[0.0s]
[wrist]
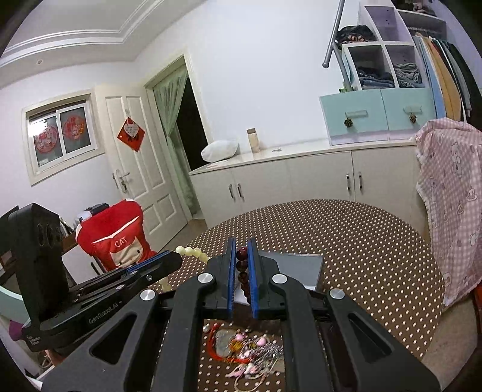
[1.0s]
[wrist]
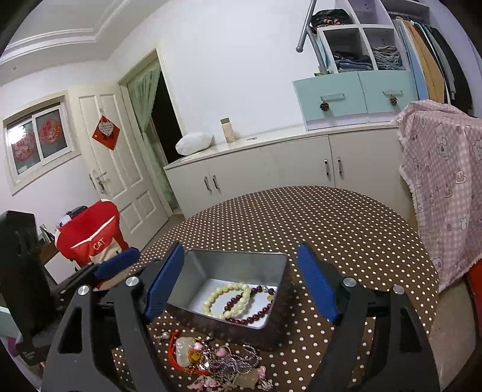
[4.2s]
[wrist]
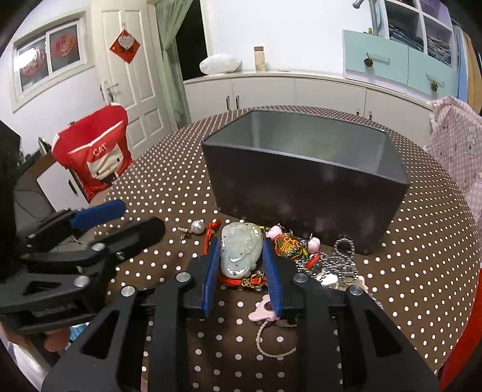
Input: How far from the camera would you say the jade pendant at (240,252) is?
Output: It's about 116 millimetres away.
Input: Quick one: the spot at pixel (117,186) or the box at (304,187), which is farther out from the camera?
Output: Looks like the spot at pixel (117,186).
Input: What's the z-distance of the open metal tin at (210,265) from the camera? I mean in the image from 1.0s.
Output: 249 millimetres or so.
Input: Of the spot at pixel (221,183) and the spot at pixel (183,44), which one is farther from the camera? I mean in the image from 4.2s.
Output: the spot at pixel (183,44)
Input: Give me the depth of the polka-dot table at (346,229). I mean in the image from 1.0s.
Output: The polka-dot table at (346,229) sits about 276 millimetres away.
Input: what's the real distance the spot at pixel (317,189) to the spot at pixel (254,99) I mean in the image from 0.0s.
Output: Close to 911 millimetres.
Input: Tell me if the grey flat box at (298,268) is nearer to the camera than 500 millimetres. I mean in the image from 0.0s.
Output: Yes
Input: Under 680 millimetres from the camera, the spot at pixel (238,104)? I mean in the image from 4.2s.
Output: No
